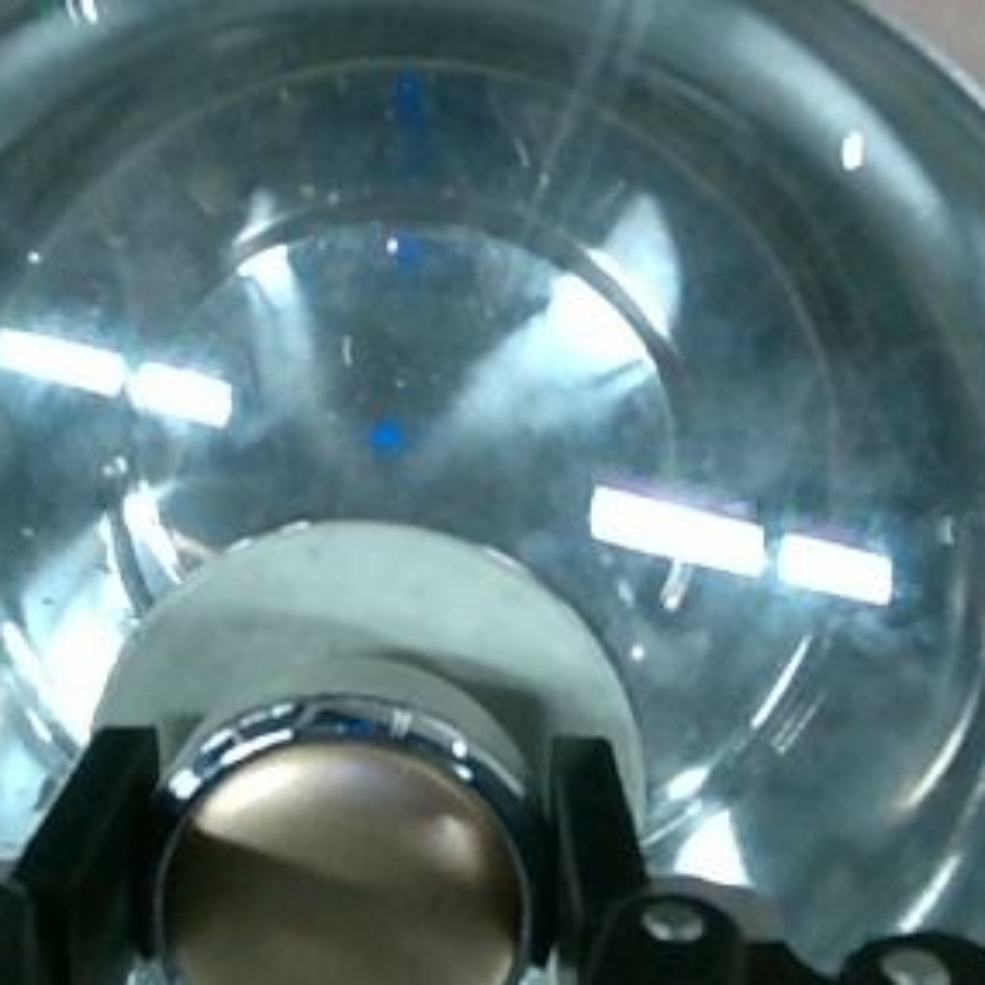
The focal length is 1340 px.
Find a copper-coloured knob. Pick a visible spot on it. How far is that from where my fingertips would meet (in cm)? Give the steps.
Where the fingertips would meet: pixel (351, 853), depth ≈ 16.4 cm
Copper-coloured knob: pixel (343, 883), depth ≈ 14.1 cm
Ahead = object depth - fingertip depth = 14.1 - 16.4 = -2.3 cm
Right of the fingertips ≈ 0.1 cm
Down from the fingertips ≈ -0.6 cm
Total distance = sqrt(ahead^2 + right^2 + down^2) = sqrt((-2.3)^2 + 0.1^2 + (-0.6)^2) = 2.4 cm
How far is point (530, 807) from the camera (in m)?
0.14
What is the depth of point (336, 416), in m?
0.24
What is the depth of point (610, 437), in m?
0.24
